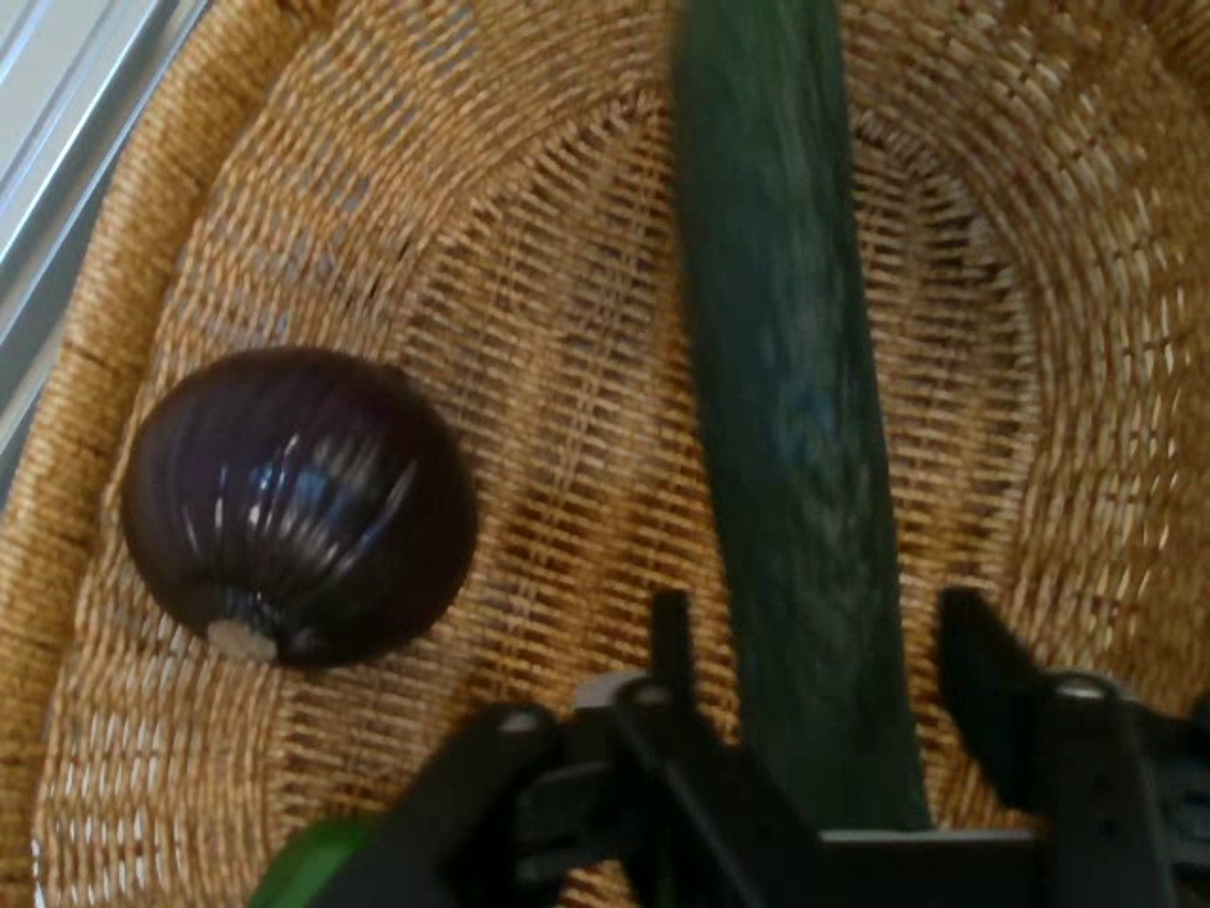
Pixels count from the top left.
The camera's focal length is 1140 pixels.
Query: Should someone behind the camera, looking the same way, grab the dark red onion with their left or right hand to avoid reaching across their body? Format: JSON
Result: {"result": "left"}
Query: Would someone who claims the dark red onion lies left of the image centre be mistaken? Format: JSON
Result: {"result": "no"}
